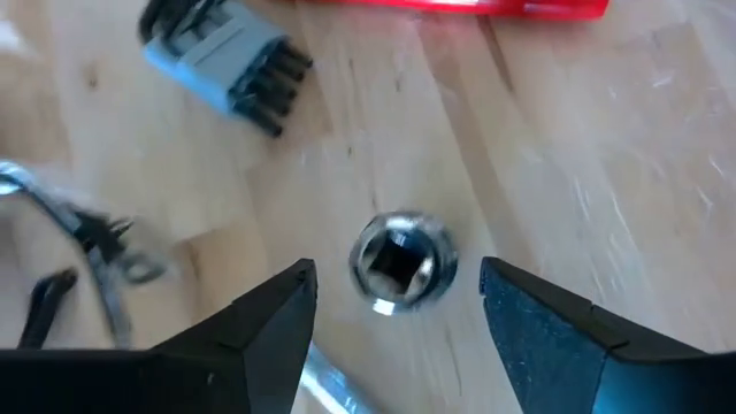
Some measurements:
What offset, measured in the gripper's frame, separates the fingertips from the socket located at [400, 260]? [centimetres] Digits only. Use signs: + is right and down and forward. -> (+0, -2, -2)
